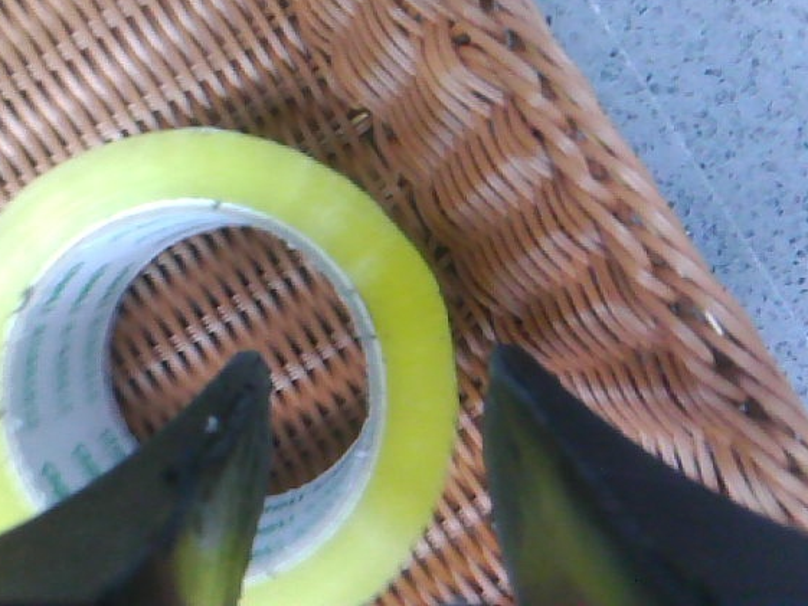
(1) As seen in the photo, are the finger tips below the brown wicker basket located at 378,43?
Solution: Yes
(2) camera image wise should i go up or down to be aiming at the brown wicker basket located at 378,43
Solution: Up
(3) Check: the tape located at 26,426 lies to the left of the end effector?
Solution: Yes
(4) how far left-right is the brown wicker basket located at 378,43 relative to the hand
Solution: 3 mm to the right
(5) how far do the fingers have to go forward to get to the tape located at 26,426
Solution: Approximately 34 mm
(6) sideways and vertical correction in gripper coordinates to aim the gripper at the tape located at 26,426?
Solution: 74 mm to the left / 22 mm down
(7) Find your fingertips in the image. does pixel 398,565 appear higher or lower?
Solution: Lower
